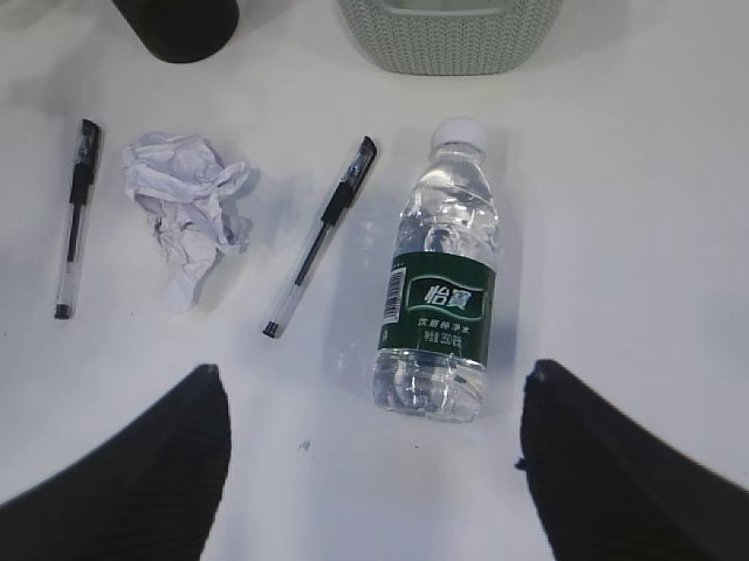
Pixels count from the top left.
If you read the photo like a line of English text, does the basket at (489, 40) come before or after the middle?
After
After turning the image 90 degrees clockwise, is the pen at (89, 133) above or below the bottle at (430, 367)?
Above
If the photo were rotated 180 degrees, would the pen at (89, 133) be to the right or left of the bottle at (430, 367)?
Right
